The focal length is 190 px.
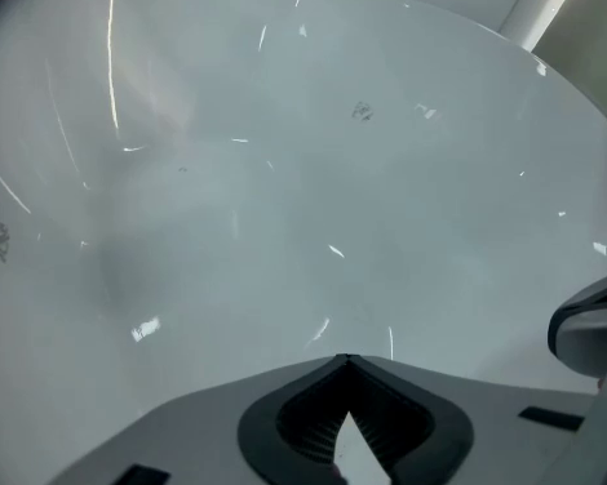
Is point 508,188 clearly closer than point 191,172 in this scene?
Yes

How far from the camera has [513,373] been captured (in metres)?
0.128

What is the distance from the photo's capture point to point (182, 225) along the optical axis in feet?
1.169

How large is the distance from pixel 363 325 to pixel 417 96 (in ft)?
1.165

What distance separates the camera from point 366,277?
12.39 inches

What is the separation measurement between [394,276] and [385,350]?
11.8 cm

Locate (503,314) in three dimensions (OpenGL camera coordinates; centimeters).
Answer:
(25.9, -9.1, -16.3)

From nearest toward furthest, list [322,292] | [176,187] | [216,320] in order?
1. [216,320]
2. [322,292]
3. [176,187]

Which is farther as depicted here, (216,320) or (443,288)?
(216,320)

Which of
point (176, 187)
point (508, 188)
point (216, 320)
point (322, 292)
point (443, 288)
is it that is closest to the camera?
point (508, 188)

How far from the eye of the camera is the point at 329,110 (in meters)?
0.335

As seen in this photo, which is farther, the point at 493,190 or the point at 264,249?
the point at 264,249

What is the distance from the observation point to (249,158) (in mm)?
480

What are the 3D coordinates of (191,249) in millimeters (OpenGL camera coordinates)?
(-195, -9, -330)

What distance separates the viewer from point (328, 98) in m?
0.331

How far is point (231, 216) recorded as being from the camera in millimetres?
386

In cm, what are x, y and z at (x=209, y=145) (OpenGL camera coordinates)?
(-25.8, 26.2, -49.9)

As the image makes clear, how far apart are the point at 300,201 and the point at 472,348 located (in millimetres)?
400

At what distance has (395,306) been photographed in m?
0.277

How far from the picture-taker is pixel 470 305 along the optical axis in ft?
0.653

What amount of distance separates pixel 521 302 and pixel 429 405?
0.818 ft

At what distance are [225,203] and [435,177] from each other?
38.1 centimetres

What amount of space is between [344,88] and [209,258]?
14.77 inches
